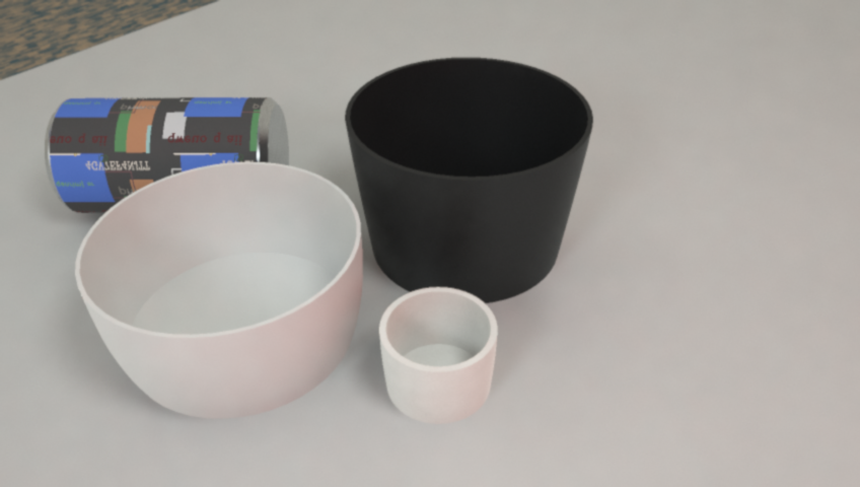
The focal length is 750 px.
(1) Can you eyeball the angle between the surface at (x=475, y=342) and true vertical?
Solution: About 3°.
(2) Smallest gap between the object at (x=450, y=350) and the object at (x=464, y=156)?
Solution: About 2 centimetres.
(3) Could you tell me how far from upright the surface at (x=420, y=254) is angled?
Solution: About 6°.
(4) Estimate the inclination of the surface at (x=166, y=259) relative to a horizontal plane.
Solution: About 79°.
